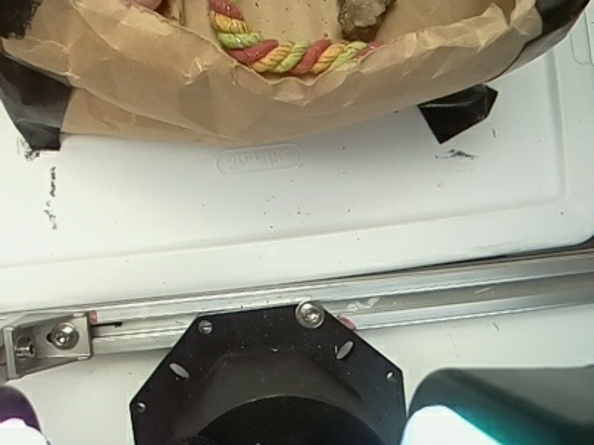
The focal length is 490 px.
[request] Give an estimate of the distance between the surface at (24, 225) and the surface at (190, 303).
[reply] Approximately 10.9 cm
[request] Is there a white board in view?
[reply] Yes
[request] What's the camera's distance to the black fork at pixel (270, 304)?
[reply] I can't tell, because I don't see any black fork.
